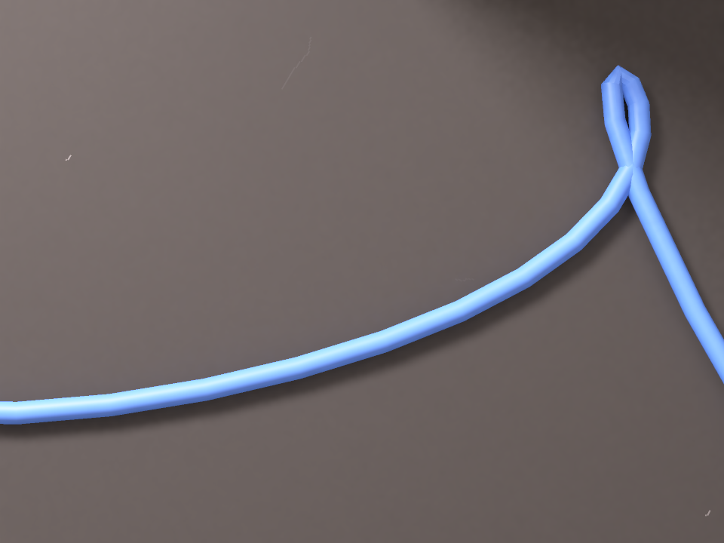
At what distance from the camera does the surface at 590,229 appear? Roughly is fine. Depth: 18 inches.
Any idea how far the surface at 233,38 is from the surface at 240,357? Roughly is fine. About 3 inches.
How far are the surface at 590,229 and the surface at 51,406 from each other? Roughly is fine. 5 inches or so.
Where along the depth axis is the surface at 233,38, counting from the camera? Roughly is fine. Maybe 18 inches.
I'd like the distance from the camera to the surface at 583,244. Roughly is fine. I'd estimate 18 inches.
Tell me the distance from the camera to the surface at 386,330. Roughly is fine. 17 inches from the camera.
What is the depth value of the surface at 51,406? Roughly is fine. Approximately 17 inches.
How far would I have to move to get from the surface at 277,363 to the surface at 386,330 in a straight line? Roughly is fine. 1 inch
